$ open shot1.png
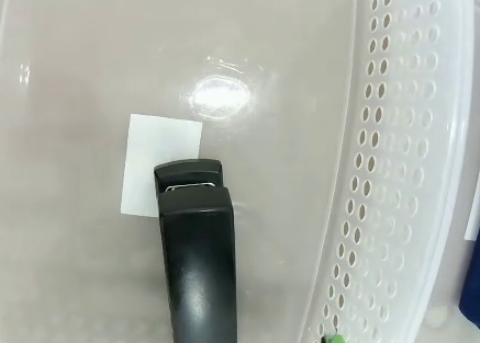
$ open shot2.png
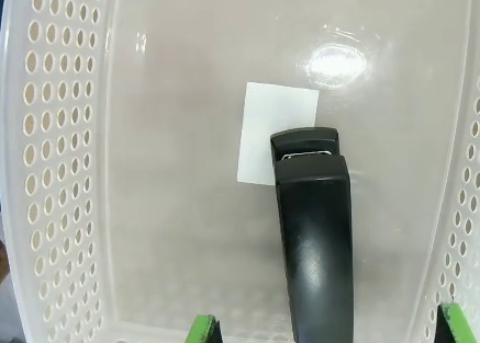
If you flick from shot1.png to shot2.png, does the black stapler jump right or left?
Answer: right
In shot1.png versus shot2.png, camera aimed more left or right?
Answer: right
